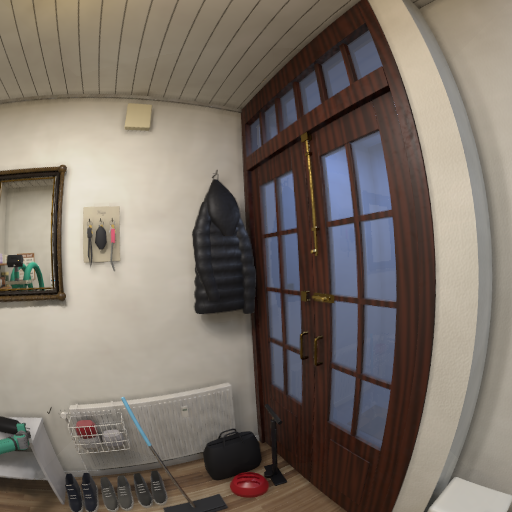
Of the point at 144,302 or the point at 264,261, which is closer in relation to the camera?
the point at 144,302

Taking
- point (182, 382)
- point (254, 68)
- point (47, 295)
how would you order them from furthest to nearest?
point (182, 382) → point (254, 68) → point (47, 295)

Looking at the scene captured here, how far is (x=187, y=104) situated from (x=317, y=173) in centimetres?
113.9

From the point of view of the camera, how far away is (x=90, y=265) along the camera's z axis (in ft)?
4.33

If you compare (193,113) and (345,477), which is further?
(193,113)

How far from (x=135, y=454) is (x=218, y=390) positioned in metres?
0.77

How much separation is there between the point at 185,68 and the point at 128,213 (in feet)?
3.13

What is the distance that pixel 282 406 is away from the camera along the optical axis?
1.55 meters

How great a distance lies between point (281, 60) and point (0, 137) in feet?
6.10

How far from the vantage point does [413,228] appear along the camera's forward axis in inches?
31.37

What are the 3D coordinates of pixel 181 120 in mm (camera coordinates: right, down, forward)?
(-519, -944, 1638)

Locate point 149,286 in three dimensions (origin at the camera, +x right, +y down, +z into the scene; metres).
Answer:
(-0.649, 0.186, 1.524)

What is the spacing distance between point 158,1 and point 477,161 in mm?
1456

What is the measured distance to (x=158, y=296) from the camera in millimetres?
1548

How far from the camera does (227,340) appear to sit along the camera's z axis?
5.752 feet

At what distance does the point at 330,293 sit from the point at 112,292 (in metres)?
1.22

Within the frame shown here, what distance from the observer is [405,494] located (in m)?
0.67

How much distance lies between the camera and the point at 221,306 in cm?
155.8

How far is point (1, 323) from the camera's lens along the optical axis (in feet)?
3.41

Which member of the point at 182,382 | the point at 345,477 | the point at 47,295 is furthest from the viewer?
the point at 182,382

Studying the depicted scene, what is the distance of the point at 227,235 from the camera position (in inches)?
62.53

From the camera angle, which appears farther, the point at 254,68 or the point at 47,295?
the point at 254,68

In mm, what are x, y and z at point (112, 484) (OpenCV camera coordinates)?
(-985, 1568, 1149)
